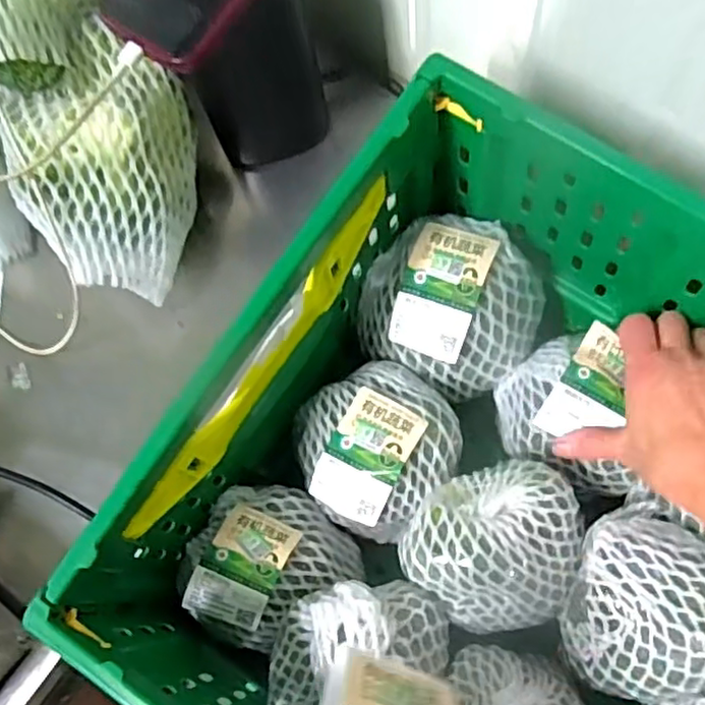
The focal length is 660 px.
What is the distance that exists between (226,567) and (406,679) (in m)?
0.197

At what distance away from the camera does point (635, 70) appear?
0.465 metres

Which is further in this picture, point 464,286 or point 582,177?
point 464,286

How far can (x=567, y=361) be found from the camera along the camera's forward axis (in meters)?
0.467

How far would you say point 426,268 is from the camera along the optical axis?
483 millimetres

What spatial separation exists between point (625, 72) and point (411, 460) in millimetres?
280

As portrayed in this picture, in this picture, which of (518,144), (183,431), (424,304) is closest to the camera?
(183,431)

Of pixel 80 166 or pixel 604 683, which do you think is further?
pixel 80 166

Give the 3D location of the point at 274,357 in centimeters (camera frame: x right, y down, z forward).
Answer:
(-4.9, 0.9, 43.3)

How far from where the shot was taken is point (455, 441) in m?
0.467

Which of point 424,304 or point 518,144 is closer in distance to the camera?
point 518,144

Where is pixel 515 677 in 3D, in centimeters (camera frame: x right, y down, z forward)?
(10.9, 21.5, 39.6)

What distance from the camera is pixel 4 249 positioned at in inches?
22.96

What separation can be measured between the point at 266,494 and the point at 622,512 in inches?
9.91

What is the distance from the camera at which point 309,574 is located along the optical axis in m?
0.452

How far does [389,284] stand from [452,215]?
6.7 centimetres

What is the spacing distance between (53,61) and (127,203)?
0.094m

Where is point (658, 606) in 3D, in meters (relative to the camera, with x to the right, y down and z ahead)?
(0.191, 0.158, 0.378)

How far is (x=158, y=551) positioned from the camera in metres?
0.453

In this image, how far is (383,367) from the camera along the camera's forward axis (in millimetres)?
500

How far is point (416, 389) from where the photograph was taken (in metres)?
0.485

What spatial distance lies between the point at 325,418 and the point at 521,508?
0.153 metres

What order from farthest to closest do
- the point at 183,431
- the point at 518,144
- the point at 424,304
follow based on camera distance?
1. the point at 424,304
2. the point at 518,144
3. the point at 183,431
